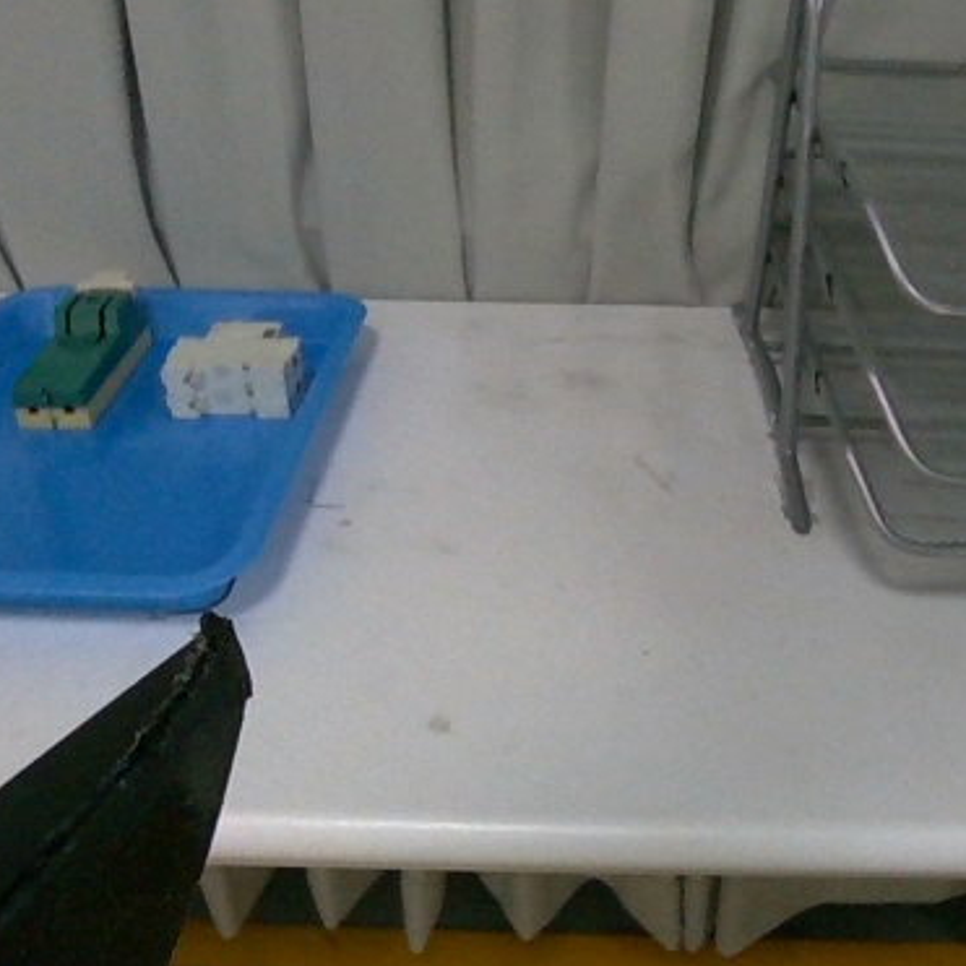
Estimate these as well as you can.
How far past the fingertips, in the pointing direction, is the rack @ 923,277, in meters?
0.313
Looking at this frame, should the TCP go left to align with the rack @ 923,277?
no
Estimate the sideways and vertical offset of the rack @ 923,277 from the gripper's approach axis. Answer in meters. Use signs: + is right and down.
[0.140, 0.088]
